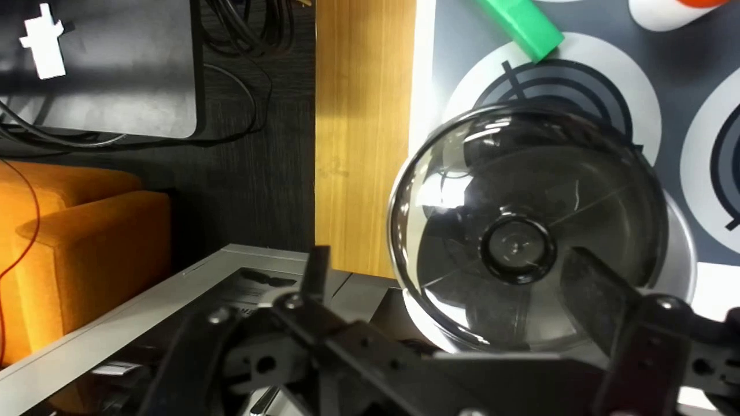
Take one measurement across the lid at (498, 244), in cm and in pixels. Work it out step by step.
Real span ~ 11.5 cm
Endpoints: (422, 308), (626, 139)
Apparent span = sqrt((626 - 422)**2 + (308 - 139)**2) = 265 px
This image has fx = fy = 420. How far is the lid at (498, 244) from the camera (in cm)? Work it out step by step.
Distance from the camera = focal length * real span / apparent span = 420 * 11.5 / 265 = 18.2 cm
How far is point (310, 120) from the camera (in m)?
1.18
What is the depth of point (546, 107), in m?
0.18
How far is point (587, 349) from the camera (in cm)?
19.0
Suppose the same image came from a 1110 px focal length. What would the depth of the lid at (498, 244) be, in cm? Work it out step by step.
Distance from the camera = focal length * real span / apparent span = 1110 * 11.5 / 265 = 48.2 cm
